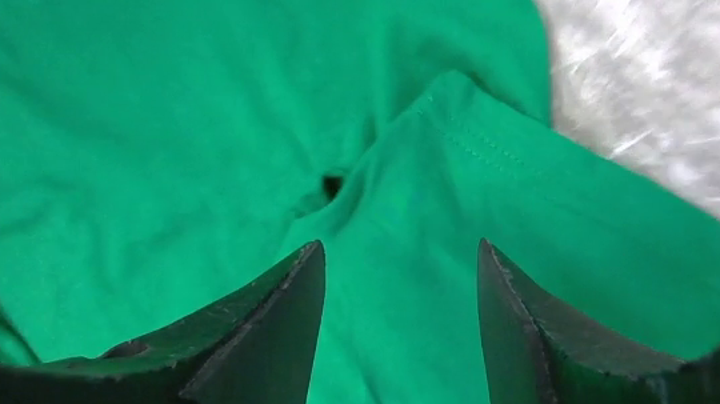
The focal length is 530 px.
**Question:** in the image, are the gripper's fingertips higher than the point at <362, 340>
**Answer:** yes

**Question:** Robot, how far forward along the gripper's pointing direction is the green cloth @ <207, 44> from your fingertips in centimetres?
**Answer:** 10.8 centimeters

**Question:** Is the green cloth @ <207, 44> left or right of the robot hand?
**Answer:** left

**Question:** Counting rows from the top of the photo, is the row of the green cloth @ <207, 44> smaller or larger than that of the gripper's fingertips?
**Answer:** smaller

